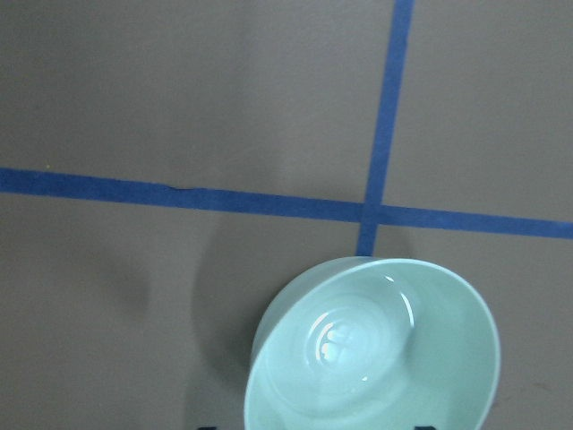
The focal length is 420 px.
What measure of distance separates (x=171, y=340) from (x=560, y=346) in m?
0.26

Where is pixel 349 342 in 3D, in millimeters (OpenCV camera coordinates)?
(36, 71, 235)

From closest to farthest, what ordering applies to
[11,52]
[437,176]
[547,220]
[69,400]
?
1. [11,52]
2. [69,400]
3. [437,176]
4. [547,220]

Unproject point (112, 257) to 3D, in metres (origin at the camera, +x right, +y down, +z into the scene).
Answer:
(-0.084, 0.020, 0.200)

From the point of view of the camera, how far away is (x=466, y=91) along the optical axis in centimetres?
23.6

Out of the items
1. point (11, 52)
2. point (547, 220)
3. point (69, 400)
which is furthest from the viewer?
point (547, 220)

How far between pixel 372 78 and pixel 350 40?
0.02 meters

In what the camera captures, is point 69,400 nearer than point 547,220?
Yes

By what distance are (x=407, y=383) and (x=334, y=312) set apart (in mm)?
59

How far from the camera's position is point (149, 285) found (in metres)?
0.21

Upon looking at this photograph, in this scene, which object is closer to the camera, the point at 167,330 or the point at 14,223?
the point at 14,223

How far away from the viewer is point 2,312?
7.54 inches

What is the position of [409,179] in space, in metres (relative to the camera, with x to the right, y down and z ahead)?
(0.070, -0.021, 0.235)

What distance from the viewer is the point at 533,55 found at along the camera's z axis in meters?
0.24

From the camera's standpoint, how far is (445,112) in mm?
234

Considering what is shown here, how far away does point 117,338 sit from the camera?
207mm

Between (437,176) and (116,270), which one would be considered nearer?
(116,270)

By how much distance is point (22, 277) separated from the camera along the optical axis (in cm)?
19.2

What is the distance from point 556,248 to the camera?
0.889 ft

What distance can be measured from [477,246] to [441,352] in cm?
7.1

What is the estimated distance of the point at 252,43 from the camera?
20.1 cm

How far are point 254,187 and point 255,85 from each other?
1.98 inches

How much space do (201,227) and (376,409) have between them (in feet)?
0.47
